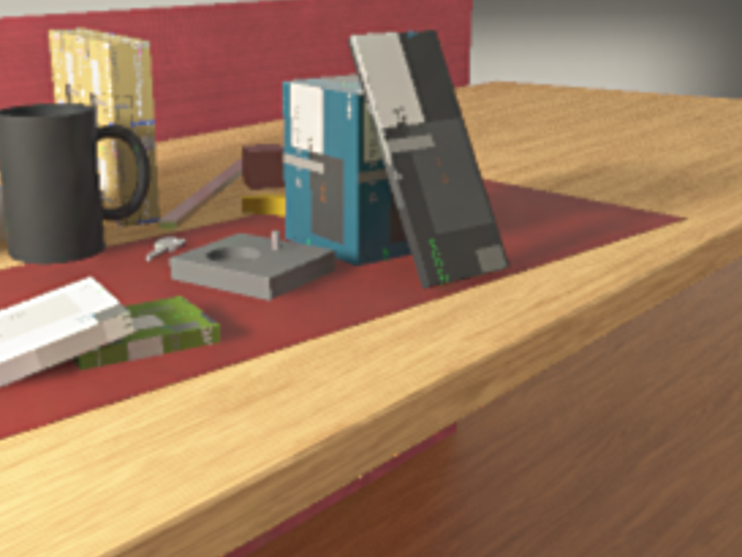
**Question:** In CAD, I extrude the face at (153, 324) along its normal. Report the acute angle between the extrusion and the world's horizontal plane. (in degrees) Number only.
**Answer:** 88

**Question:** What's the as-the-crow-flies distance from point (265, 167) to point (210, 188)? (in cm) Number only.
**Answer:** 5.6

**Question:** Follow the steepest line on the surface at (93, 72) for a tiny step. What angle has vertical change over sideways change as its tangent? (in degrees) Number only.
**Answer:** 90

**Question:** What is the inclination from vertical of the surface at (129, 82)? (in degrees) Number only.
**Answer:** 0

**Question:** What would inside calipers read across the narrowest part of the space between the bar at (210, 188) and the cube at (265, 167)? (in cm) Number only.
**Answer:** 1.0

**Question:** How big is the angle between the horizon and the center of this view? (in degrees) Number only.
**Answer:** 18

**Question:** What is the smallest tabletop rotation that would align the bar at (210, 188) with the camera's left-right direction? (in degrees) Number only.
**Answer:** 83

